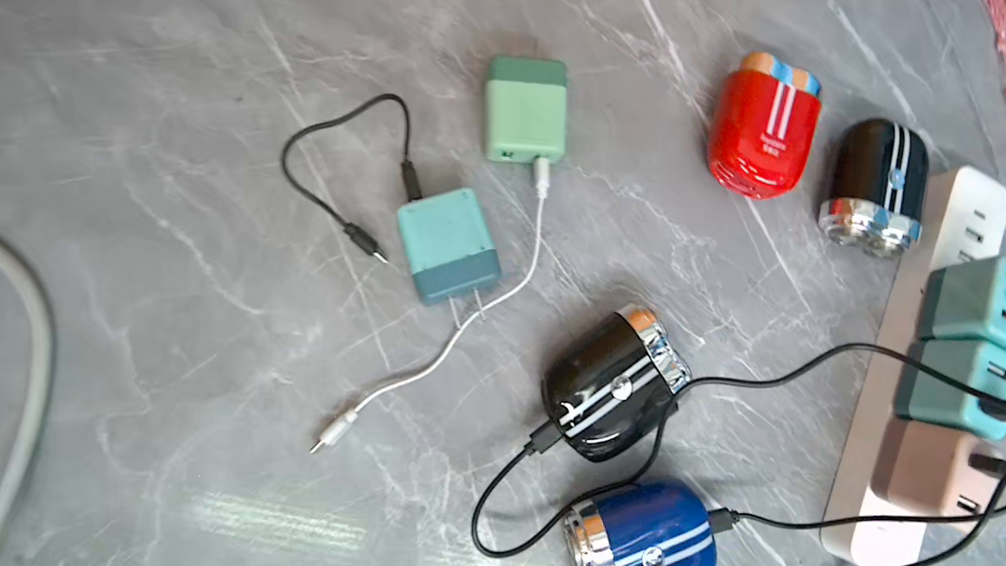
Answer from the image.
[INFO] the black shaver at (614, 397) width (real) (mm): 66
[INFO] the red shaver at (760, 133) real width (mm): 56
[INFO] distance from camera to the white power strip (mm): 339
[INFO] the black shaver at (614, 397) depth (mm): 277
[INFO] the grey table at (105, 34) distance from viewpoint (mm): 281
